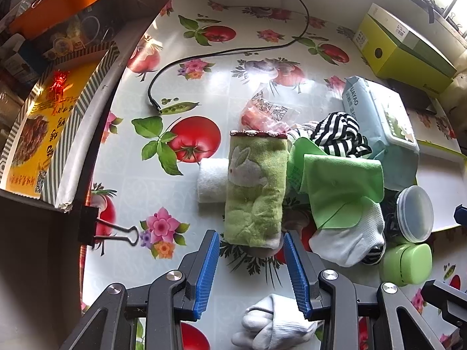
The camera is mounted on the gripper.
What's the actual width across the green towel seen at (257, 159)?
Close to 0.056 metres.
how long the green towel seen at (257, 159) is?
0.103 metres.
Work out whether the green towel seen at (257, 159) or the white roll seen at (213, 169) is the more distant one.
The white roll sits farther back.
